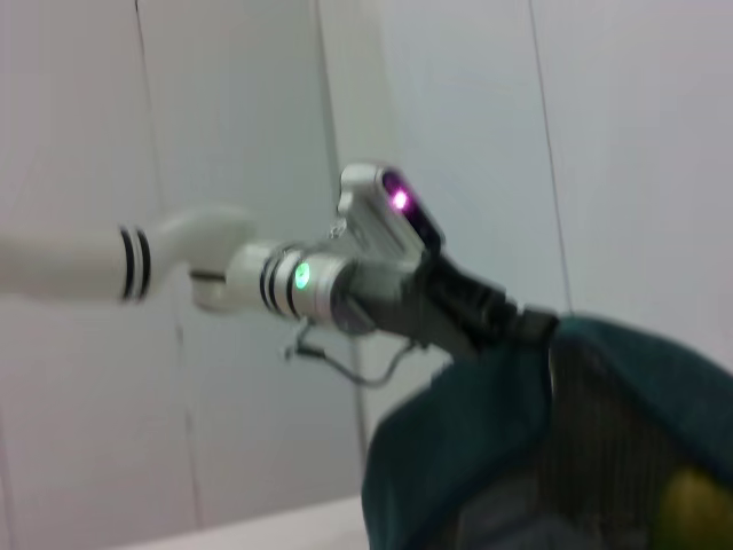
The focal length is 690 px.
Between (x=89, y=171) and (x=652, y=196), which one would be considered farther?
(x=89, y=171)

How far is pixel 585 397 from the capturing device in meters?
0.30

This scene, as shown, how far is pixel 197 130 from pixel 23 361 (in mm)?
533

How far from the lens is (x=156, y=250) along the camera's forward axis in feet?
1.67

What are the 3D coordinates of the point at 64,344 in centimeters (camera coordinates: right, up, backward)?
(-57.0, -12.3, -128.7)

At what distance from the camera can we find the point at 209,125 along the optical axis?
1358 mm

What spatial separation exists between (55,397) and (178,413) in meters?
0.22

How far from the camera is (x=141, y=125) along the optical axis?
1322 mm

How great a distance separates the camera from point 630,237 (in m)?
0.64

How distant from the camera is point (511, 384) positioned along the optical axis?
0.32 meters

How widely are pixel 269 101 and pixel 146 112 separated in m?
0.24

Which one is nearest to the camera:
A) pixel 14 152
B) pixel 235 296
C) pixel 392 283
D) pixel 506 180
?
pixel 392 283

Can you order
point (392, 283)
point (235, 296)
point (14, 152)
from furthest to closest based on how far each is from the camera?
point (14, 152) > point (235, 296) > point (392, 283)

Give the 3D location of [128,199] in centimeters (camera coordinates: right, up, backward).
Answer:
(-46.3, 14.6, -131.6)

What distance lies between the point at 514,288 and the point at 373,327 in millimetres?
422

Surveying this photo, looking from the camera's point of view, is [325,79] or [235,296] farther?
[325,79]

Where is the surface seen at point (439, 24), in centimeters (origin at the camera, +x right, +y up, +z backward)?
(8.5, 33.3, -91.9)

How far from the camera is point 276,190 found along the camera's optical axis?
4.573 ft

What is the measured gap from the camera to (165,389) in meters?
1.34

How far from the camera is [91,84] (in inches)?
51.06

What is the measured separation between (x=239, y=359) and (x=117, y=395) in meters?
0.23

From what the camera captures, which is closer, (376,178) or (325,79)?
(376,178)

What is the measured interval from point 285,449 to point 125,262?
0.98m
